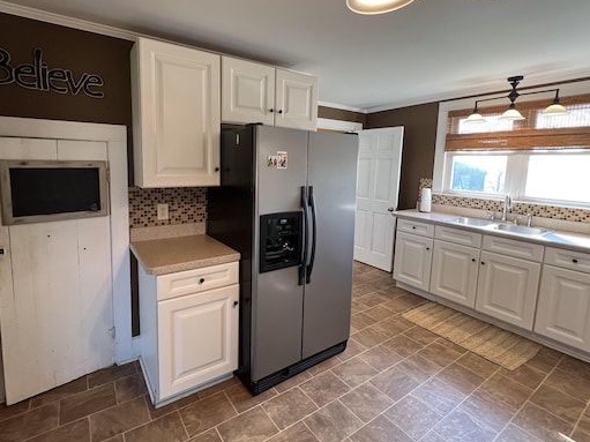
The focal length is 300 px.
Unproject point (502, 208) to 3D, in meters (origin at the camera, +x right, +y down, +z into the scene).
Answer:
(2.17, -0.15, 3.42)

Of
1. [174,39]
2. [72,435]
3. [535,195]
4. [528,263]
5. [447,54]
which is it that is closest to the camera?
[72,435]

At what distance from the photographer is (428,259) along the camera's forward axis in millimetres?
3439

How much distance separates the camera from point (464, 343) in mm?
2785

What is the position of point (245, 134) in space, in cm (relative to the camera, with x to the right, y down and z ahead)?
(-31, -53, 178)

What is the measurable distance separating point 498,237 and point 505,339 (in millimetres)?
880

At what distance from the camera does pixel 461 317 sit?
10.6 feet

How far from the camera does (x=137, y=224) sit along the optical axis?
6.90 feet

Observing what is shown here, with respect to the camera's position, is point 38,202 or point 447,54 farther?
point 447,54

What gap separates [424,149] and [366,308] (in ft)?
7.19

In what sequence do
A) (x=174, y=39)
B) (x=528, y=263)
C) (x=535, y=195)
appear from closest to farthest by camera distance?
(x=174, y=39)
(x=528, y=263)
(x=535, y=195)

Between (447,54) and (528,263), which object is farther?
(528,263)

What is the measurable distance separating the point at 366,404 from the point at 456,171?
291 centimetres

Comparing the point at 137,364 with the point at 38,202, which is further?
the point at 137,364

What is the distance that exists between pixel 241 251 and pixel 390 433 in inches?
51.9

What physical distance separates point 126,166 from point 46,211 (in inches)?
20.9

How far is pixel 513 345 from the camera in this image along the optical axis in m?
2.80

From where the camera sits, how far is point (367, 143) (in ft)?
14.1

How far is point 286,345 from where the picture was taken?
83.4 inches

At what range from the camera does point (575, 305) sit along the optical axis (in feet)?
8.45

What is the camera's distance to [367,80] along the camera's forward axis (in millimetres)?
3002

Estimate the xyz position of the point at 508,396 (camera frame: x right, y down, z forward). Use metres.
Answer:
(1.37, 1.13, 2.21)

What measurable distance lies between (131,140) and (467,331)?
10.6ft
